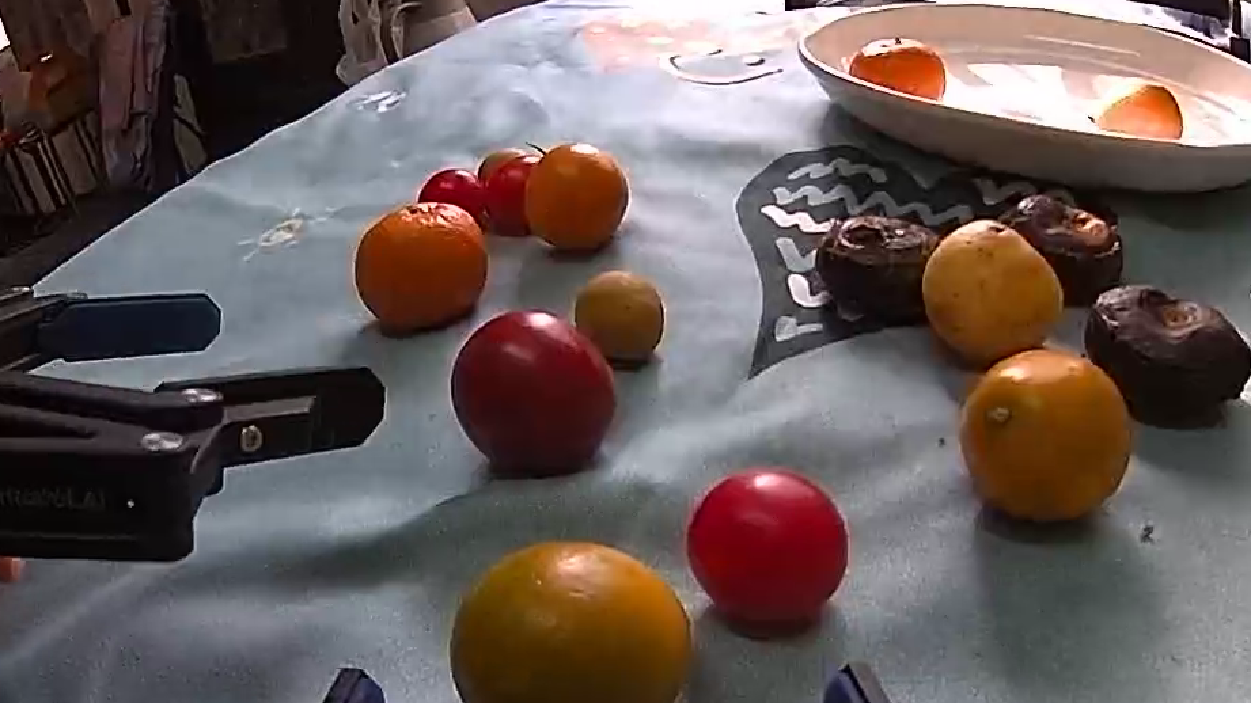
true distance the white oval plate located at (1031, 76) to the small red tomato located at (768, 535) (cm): 38
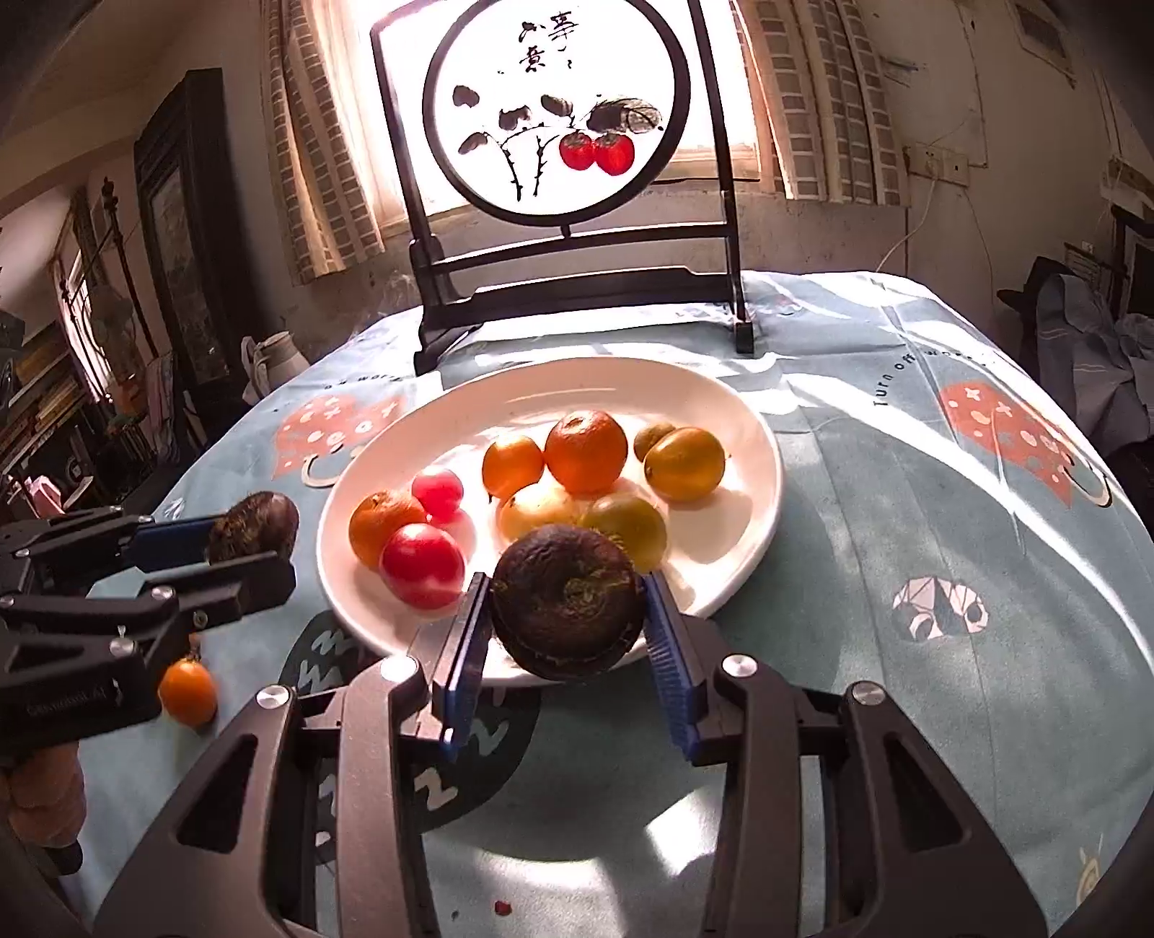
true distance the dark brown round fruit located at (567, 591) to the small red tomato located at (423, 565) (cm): 10
